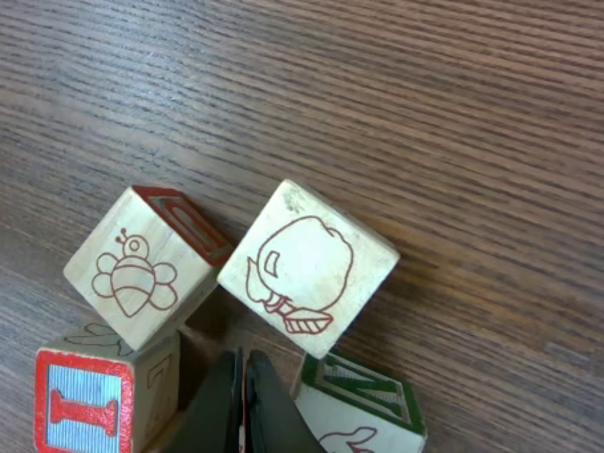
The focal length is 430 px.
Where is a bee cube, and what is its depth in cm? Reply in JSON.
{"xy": [145, 265], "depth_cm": 10.5}
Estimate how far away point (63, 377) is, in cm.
11.3
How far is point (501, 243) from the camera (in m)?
0.112
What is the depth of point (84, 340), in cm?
11.9
